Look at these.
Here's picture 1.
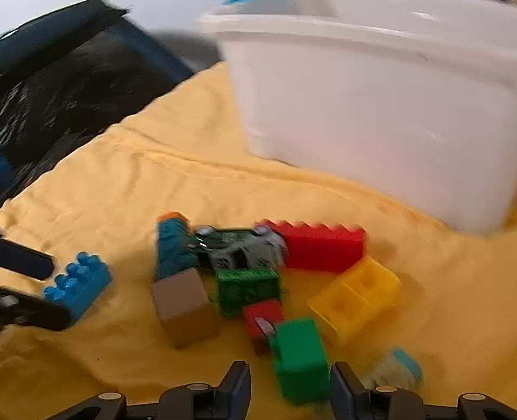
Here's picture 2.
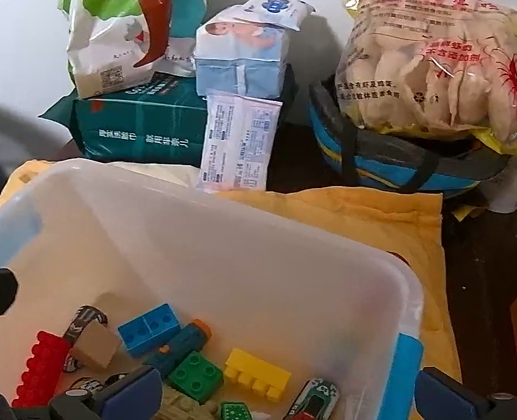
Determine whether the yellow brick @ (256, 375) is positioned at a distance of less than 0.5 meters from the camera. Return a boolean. True
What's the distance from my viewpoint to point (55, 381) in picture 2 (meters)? 0.27 meters
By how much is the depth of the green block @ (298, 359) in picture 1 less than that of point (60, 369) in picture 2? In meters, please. 0.11 meters
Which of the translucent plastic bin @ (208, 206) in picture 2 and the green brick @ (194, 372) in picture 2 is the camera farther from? The green brick
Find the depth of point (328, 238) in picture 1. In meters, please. 0.23 meters
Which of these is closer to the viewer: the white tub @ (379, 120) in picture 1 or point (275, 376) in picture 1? Point (275, 376) in picture 1
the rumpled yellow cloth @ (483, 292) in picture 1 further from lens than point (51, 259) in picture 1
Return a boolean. False
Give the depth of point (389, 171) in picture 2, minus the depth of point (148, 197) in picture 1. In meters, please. 0.06 meters
